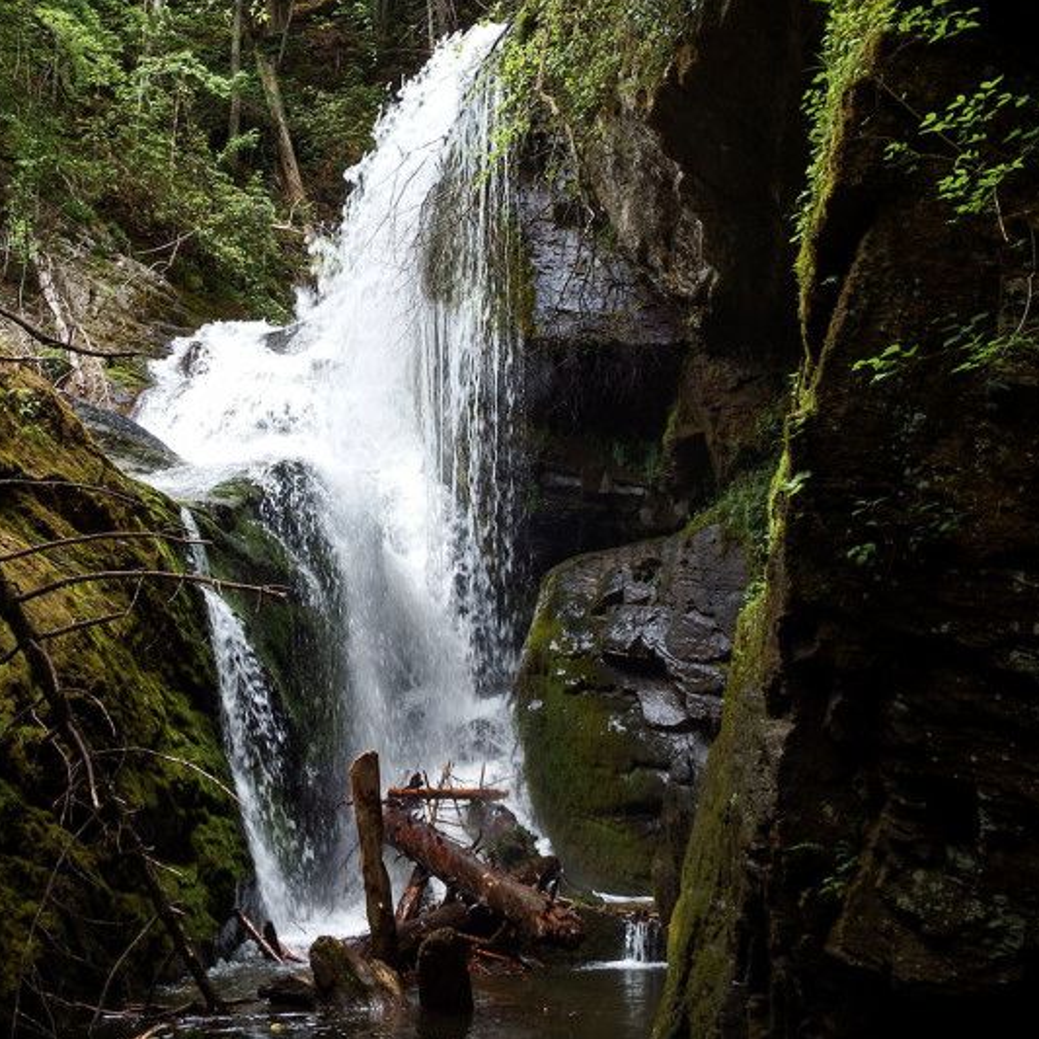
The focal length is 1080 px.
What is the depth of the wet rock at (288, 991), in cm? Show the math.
Edges: (258, 991), (317, 993)
Real size ~ 35.4 cm
Apparent size = sqrt((317 - 258)**2 + (993 - 991)**2) = 59 px
Distance = focal length * real size / apparent size = 1080 * 35.4 / 59 = 648.0 cm
